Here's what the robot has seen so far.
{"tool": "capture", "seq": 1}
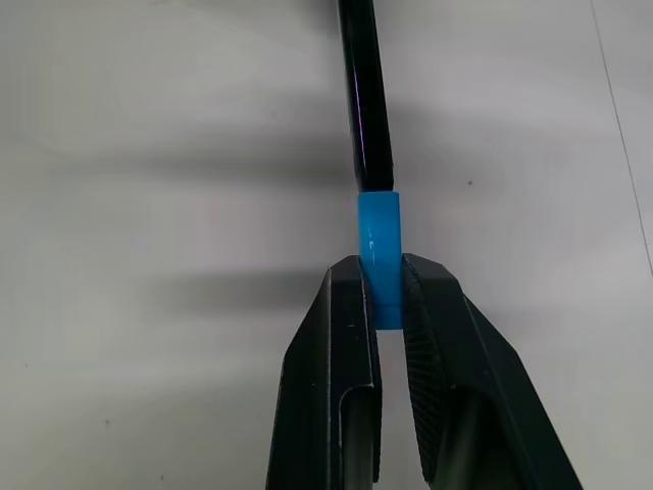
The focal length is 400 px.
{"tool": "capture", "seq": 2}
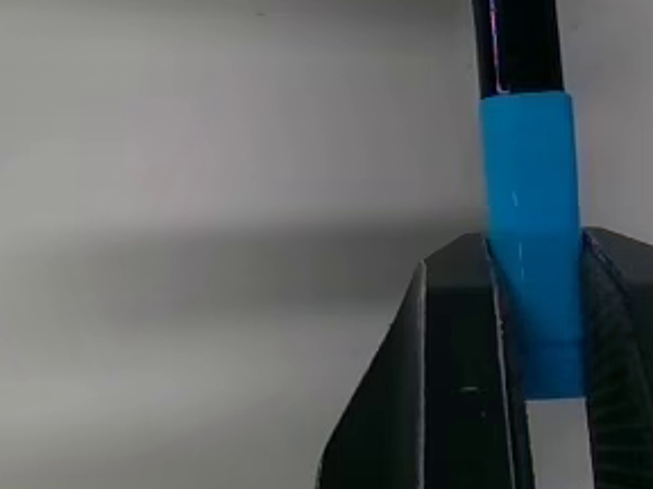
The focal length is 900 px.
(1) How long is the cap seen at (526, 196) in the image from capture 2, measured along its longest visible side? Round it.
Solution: I'd say 0.03 m.
